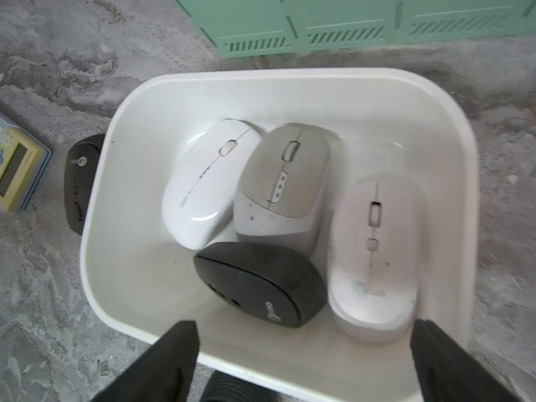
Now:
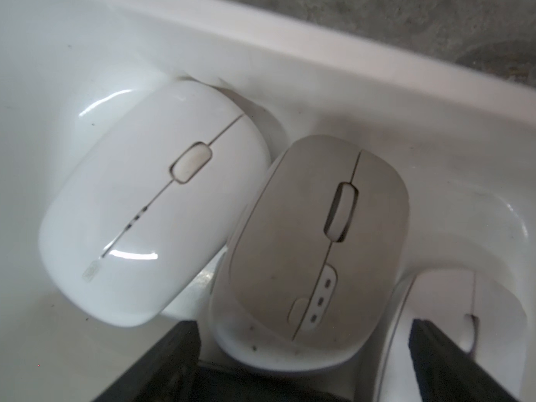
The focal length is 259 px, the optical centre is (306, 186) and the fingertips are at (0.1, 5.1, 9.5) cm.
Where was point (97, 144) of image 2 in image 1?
[189, 150]
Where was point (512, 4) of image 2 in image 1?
[372, 57]
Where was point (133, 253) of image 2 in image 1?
[201, 188]
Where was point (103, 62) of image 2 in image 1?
[197, 119]
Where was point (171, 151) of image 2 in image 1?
[219, 144]
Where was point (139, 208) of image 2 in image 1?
[205, 168]
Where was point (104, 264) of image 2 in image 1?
[189, 196]
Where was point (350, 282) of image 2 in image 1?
[295, 178]
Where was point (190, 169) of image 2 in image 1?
[227, 150]
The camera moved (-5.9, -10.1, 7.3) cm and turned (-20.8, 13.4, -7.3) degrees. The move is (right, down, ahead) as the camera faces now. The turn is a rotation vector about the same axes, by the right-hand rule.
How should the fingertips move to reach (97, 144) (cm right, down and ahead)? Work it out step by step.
Same point in image 1: (189, 150)
Lens distortion: small
Without the rotation = (189, 150) rotated by (20.8, -13.4, 7.3) degrees = (93, 2)
Disparity in y = 2 - 144 = -142 px
Pixels from centre = 2 - 186 = -184 px
Depth = (focal length * move down - pixels from centre * move ahead) / disparity = (259 * (-10.1) - (-184) * 7.3) / (-142) = (-2615.9 - (-1343.2)) / (-142) = -1272.7 / (-142) = 9.0 cm
Right of the camera ≈ -7.3 cm
Down from the camera ≈ -1.3 cm
Offset = (right, down, depth) - fingertips = (-7.3, -1.3, 9.0) - (0.1, 5.1, 9.5) = (-7.4, -6.4, -0.5) cm
Is that point where the fingertips would close? no
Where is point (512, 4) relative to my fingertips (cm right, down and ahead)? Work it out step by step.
Same point in image 1: (372, 57)
Lens distortion: small
Without the rotation = (372, 57) rotated by (20.8, -13.4, 7.3) degrees = (346, -74)
Disparity in x = 346 - 512 = -166 px
Pixels from centre = 346 - 306 = 40 px
Depth = (focal length * move right - pixels from centre * move ahead) / disparity = (259 * (-5.9) - 40 * 7.3) / (-166) = (-1528.1 - 292) / (-166) = -1820.1 / (-166) = 11.0 cm
Right of the camera ≈ 8.8 cm
Down from the camera ≈ -7.2 cm
Offset = (right, down, depth) - fingertips = (8.8, -7.2, 11.0) - (0.1, 5.1, 9.5) = (8.7, -12.3, 1.5) cm
Is that point where the fingertips would close? no
